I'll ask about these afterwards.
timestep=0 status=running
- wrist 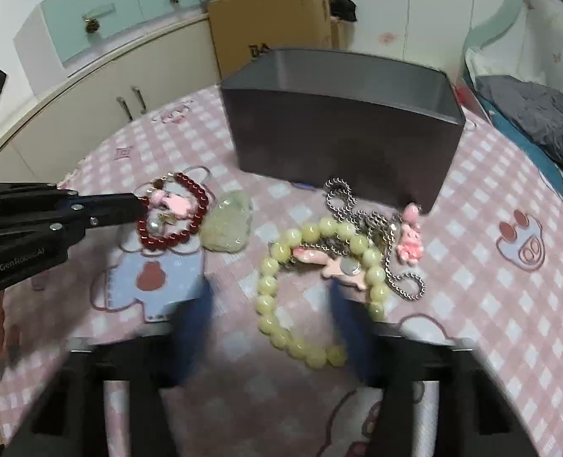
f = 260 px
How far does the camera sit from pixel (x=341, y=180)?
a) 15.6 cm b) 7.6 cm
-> a) 15.6 cm
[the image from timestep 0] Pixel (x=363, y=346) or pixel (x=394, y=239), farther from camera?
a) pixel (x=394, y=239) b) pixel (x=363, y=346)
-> a) pixel (x=394, y=239)
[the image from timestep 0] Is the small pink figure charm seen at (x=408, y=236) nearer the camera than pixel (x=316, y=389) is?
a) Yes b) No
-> b) No
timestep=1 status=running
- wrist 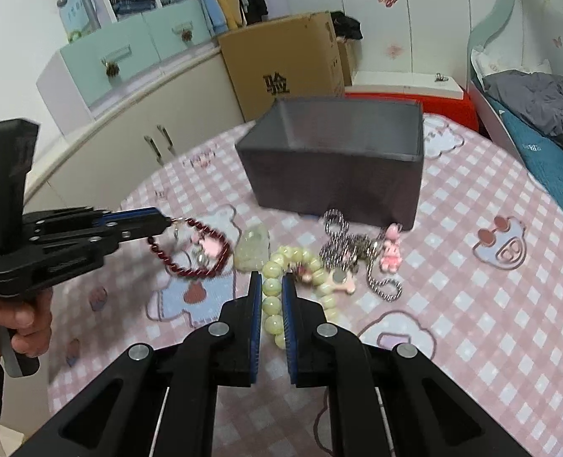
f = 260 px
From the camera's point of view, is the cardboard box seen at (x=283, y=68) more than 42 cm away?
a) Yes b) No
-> a) Yes
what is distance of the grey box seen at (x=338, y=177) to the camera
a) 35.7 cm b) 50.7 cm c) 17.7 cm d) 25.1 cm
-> c) 17.7 cm
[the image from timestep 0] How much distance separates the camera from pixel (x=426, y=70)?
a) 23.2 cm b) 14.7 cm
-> b) 14.7 cm
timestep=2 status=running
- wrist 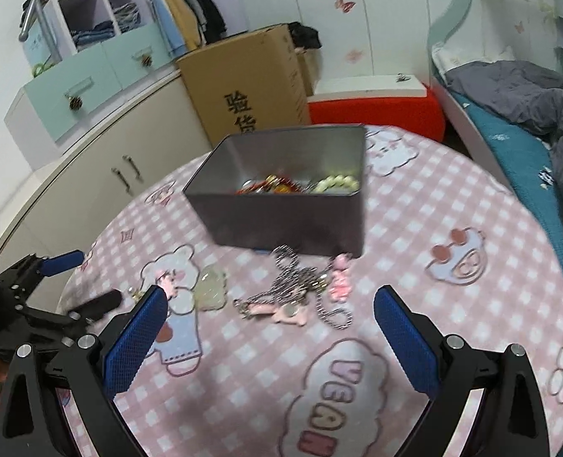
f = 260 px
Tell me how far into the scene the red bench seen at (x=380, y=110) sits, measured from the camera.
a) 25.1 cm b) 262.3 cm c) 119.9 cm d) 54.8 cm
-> c) 119.9 cm
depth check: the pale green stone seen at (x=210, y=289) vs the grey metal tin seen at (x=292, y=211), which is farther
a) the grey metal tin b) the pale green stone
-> b) the pale green stone
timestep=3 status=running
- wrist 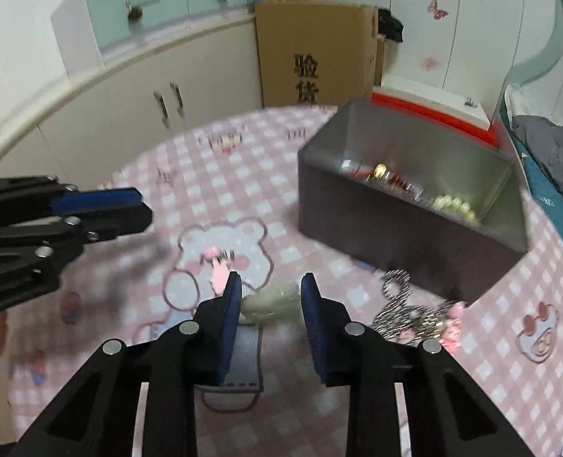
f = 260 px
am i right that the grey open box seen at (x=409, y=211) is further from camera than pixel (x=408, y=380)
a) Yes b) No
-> a) Yes
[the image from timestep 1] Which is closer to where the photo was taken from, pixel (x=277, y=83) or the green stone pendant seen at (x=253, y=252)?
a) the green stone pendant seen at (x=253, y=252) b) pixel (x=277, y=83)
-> a) the green stone pendant seen at (x=253, y=252)
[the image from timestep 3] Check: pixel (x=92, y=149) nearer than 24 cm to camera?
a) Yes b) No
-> b) No
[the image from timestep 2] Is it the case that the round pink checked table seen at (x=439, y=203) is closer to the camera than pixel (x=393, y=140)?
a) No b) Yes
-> b) Yes
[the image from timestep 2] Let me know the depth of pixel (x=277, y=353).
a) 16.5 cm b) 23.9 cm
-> a) 16.5 cm
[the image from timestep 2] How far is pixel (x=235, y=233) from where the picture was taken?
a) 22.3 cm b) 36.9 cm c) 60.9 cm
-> a) 22.3 cm
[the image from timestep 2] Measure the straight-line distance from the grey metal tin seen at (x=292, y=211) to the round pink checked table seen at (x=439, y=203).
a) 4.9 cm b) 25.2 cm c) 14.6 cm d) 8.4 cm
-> c) 14.6 cm
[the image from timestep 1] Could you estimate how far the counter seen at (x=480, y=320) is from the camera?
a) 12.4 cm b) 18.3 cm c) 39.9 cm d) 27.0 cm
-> a) 12.4 cm
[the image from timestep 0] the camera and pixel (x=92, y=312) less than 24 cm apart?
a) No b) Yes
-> b) Yes
